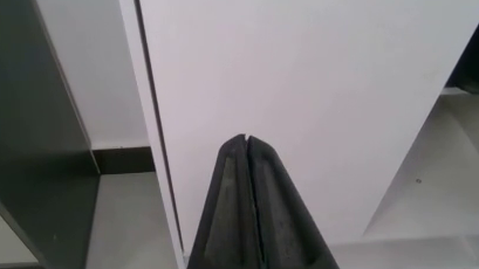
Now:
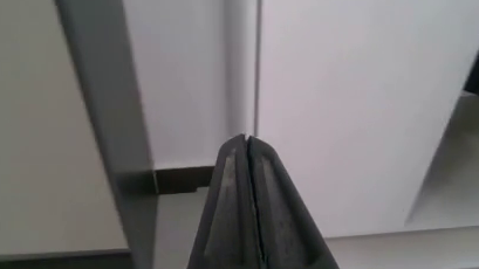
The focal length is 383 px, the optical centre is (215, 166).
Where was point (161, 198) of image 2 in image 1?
[102, 178]
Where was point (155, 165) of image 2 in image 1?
[92, 145]
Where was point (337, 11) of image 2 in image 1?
out of view
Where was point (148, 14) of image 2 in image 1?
out of view
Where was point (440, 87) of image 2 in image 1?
[406, 96]
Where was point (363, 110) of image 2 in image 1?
[303, 123]
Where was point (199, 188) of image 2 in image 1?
[145, 169]
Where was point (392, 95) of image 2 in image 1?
[342, 106]
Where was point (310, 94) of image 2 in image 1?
[230, 105]
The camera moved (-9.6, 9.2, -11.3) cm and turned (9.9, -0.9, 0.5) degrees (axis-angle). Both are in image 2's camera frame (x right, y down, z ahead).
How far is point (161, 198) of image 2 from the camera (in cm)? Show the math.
Same point in image 1: (102, 178)
Lens distortion: small
With the camera's turn undone = (102, 178) rotated by (-9.9, 0.9, -0.5) degrees = (107, 246)
Parallax in x = 107 − 161 = -54 px
Pixels from centre = 107 − 215 = -108 px
Depth = (focal length × move right − pixels from centre × move ahead) ÷ parallax = (383 × (-9.6) − (-108) × (-11.3)) ÷ (-54) = (-3676.8 − 1220.4) ÷ (-54) = -4897.2 ÷ (-54) = 90.7 cm
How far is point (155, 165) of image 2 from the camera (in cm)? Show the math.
Same point in image 1: (92, 145)
Lens distortion: small
With the camera's turn undone = (92, 145) rotated by (-9.9, 0.9, -0.5) degrees = (98, 212)
Parallax in x = 98 − 155 = -57 px
Pixels from centre = 98 − 215 = -117 px
Depth = (focal length × move right − pixels from centre × move ahead) ÷ parallax = (383 × (-9.6) − (-117) × (-11.3)) ÷ (-57) = (-3676.8 − 1322.1) ÷ (-57) = -4998.9 ÷ (-57) = 87.7 cm
